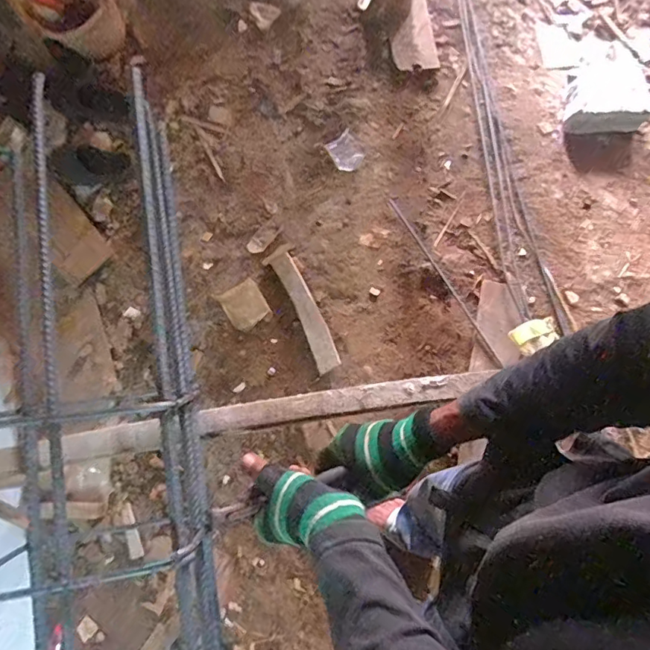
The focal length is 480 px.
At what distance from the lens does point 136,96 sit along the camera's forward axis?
155.2 cm

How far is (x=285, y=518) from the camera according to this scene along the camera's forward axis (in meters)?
0.475

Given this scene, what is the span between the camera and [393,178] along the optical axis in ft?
4.836

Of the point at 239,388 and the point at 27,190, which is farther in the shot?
the point at 27,190

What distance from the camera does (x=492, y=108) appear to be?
155.3cm

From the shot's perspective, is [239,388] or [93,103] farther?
[93,103]

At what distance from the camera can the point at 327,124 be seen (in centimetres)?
152.3

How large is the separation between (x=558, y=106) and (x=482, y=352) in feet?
2.833

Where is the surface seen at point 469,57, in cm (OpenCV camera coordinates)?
(48.5, -89.7, 161.4)

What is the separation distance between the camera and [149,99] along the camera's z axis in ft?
5.040

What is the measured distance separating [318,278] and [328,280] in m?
0.029

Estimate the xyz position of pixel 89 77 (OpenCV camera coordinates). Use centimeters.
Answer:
(-75.9, -79.7, 155.1)

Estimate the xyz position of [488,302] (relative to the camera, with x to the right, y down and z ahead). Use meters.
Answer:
(0.465, -0.065, 1.371)

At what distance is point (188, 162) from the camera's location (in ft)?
4.916

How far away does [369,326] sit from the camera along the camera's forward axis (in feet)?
4.491

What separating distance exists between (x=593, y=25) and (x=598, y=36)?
0.190ft

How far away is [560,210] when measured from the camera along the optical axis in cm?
143.8

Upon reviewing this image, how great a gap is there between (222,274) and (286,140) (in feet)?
1.595

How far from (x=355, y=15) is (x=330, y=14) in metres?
0.084

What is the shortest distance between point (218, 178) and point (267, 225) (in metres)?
0.220
